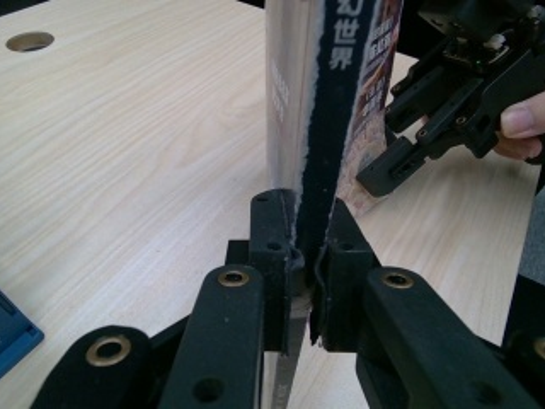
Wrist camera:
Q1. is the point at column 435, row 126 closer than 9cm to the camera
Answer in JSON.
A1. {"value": false}

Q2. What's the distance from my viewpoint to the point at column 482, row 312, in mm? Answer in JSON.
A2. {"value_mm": 227}

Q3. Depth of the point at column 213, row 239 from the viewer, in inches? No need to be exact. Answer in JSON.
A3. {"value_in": 10}

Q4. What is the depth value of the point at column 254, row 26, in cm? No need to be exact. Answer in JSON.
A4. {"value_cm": 47}

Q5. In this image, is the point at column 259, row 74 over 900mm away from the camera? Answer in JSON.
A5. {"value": false}

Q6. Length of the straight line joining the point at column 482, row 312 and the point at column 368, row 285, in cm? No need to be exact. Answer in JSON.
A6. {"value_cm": 20}

